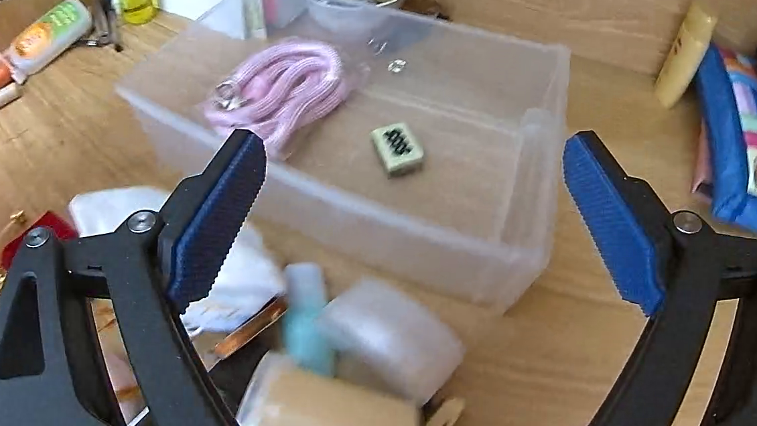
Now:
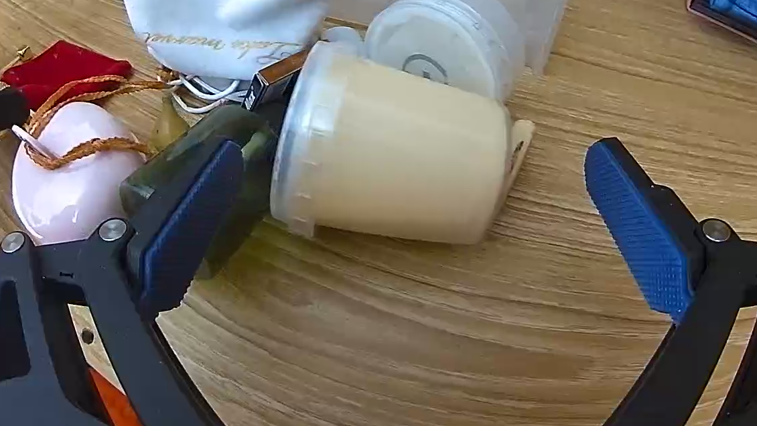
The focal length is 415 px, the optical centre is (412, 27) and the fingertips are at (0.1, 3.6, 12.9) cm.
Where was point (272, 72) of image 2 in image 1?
[232, 342]
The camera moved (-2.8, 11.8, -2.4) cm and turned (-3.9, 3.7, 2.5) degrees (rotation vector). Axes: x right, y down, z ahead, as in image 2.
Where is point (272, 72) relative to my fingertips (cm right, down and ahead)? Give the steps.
Same point in image 1: (232, 342)
Lens distortion: too large to triangulate
Estimated depth ≈ 16.0 cm
Right of the camera ≈ -5.6 cm
Down from the camera ≈ 1.8 cm
From the fingertips = (right, down, depth) - fingertips = (-5.6, 1.8, 16.0) - (0.1, 3.6, 12.9) = (-5.7, -1.8, 3.1) cm
Between the fingers? no
